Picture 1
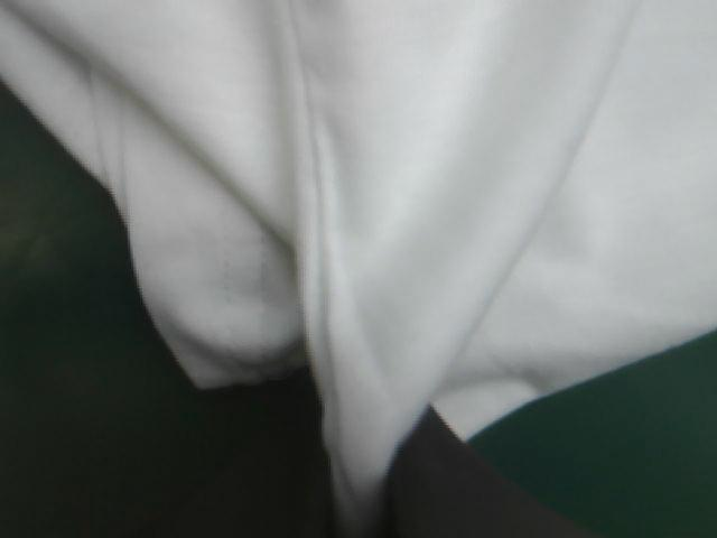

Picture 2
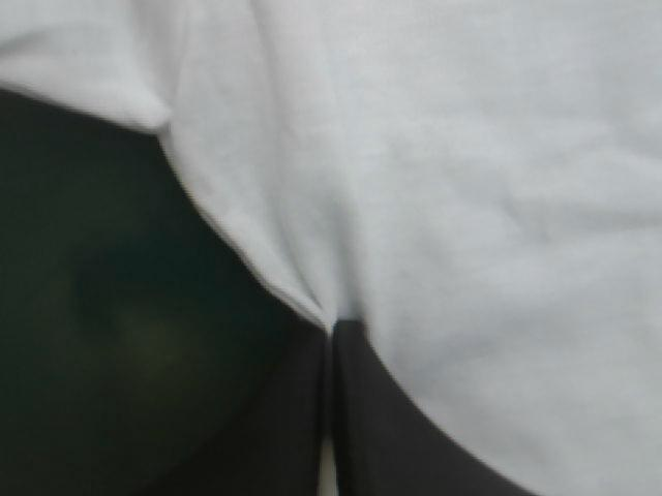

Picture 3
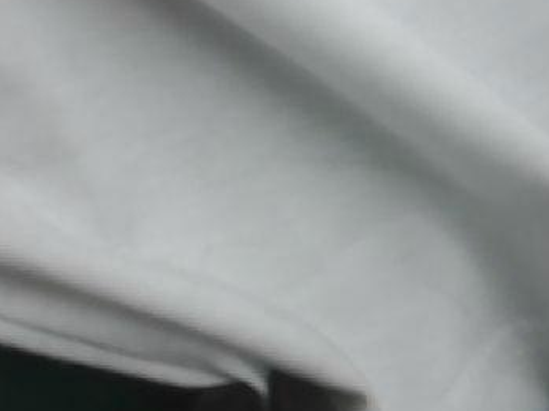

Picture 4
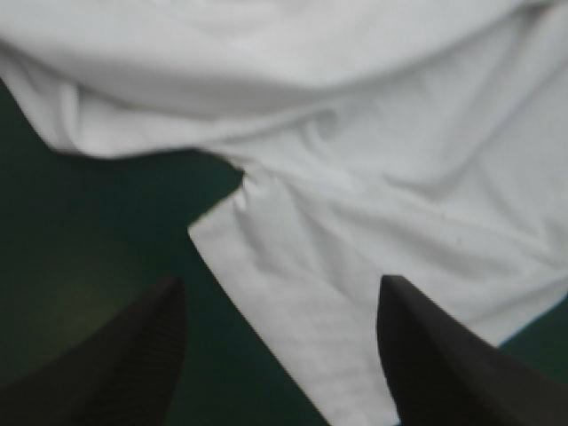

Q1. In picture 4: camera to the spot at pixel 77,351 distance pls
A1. roughly 79 millimeters

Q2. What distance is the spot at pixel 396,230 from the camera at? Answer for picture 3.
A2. roughly 115 millimeters

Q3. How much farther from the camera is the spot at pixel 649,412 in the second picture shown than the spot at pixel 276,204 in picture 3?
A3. 21 millimeters

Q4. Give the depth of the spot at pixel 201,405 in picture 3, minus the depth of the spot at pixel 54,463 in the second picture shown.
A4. -22 millimeters

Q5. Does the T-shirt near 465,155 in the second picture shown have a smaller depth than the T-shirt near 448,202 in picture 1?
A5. no

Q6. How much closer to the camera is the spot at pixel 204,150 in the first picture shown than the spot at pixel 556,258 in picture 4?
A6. 206 millimeters

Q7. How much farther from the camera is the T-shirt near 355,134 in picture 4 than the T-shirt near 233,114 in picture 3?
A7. 183 millimeters

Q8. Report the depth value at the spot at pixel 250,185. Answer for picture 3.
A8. roughly 105 millimeters

